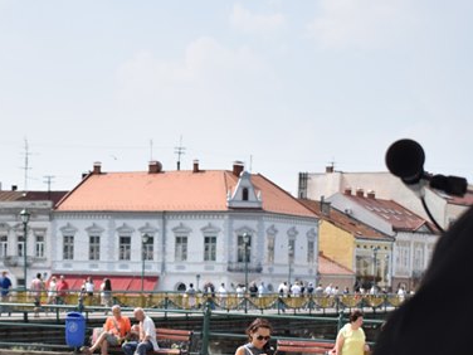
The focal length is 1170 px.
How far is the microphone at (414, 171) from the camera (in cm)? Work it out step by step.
Edge pixels: (392, 142), (462, 196)
Physical span across the view ≈ 17.5 cm
Span in the image = √((462 - 392)² + (196 - 142)²) = 88 px
Depth = focal length × physical span / span in the image = 1170 × 17.5 / 88 = 232.7 cm
